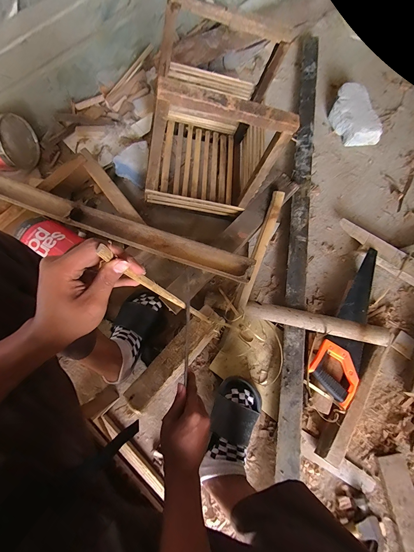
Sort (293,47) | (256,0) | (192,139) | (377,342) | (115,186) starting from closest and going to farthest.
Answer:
(377,342) → (115,186) → (192,139) → (293,47) → (256,0)

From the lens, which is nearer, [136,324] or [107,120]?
[136,324]

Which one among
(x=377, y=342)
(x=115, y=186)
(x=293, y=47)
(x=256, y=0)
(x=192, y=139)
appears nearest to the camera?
(x=377, y=342)

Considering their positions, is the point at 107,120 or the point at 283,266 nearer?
the point at 283,266

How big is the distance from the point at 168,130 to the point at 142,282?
671 millimetres

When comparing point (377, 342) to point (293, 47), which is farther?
point (293, 47)

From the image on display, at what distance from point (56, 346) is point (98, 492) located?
265 millimetres

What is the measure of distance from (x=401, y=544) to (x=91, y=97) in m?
1.545

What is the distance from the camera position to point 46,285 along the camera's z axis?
0.253 meters

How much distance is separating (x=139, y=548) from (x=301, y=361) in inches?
18.74

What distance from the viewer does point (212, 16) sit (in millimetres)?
524

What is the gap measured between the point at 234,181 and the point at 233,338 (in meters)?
0.488

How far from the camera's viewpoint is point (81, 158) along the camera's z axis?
75.9 centimetres

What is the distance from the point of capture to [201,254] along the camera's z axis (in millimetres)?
671

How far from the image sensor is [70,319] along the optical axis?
26.1 centimetres

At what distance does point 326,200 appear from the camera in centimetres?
85.1

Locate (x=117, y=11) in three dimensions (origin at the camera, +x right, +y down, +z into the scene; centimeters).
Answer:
(-30.5, -90.2, 88.5)

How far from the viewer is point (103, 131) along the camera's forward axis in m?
0.901

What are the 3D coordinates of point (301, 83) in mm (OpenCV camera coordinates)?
(342, -697, 940)

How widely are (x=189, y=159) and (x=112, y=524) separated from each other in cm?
85.4

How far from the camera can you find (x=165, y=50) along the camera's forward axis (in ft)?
1.927

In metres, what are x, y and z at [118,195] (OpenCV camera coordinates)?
(-0.248, -0.224, 0.728)

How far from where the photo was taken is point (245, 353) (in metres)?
0.704
